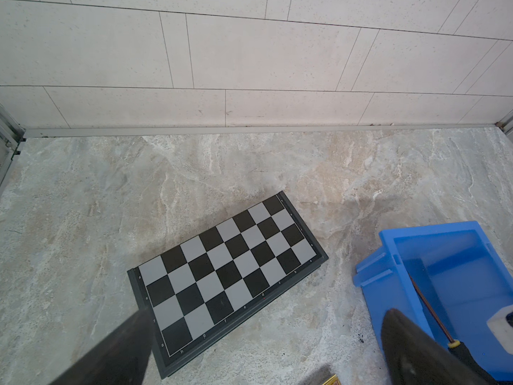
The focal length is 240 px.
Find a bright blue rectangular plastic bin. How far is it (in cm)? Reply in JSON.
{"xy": [448, 256], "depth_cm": 36.5}
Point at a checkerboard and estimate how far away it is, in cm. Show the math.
Pixel: (203, 285)
Endpoints: (191, 238), (246, 318)
Size in pixels = sqrt((246 - 191)^2 + (318 - 238)^2) = 97 px
Actual size ≈ 12.2 cm
Depth = focal length * actual size / size in pixels = 240 * 12.2 / 97 = 30.2 cm
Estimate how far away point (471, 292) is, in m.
0.334
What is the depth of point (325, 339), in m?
0.327
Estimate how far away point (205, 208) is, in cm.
40.1
